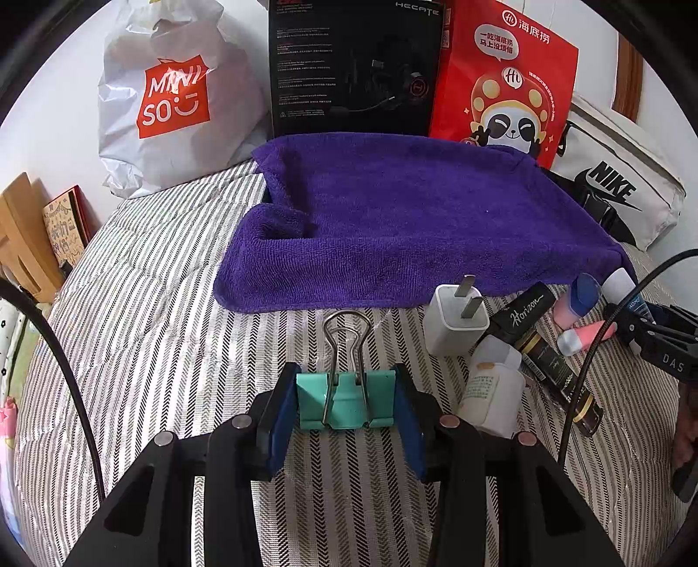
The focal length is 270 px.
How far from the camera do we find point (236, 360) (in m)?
0.129

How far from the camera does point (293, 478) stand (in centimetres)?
9.4

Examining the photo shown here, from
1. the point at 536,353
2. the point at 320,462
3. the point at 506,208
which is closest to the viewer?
the point at 320,462

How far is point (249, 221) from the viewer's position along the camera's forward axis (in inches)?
5.44

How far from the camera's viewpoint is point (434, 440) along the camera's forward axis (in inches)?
2.66

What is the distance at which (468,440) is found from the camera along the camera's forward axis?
6.3 cm

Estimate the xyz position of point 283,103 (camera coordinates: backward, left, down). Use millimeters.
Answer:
(-255, 74, -243)

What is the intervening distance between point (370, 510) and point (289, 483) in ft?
0.117

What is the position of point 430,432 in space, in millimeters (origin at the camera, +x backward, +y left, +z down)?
(-69, -25, 38)

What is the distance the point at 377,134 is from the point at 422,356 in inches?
9.95

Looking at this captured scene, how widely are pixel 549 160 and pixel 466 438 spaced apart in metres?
0.473

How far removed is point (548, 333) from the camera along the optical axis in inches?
5.52

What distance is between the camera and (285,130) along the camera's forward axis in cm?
28.5

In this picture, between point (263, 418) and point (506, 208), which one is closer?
point (263, 418)

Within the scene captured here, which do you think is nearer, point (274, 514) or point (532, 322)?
point (274, 514)

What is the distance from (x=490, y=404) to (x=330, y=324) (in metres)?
0.090

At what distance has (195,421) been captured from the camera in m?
0.106

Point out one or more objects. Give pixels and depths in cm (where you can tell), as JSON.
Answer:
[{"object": "white shopping bag", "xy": [175, 100], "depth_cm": 16.6}, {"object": "teal binder clip", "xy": [345, 399], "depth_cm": 10.5}, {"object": "white bottle", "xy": [493, 393], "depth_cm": 8.9}, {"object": "black box", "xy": [354, 66]}, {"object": "dark bottle", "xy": [559, 380], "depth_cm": 10.9}, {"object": "red panda bag", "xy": [506, 83]}]
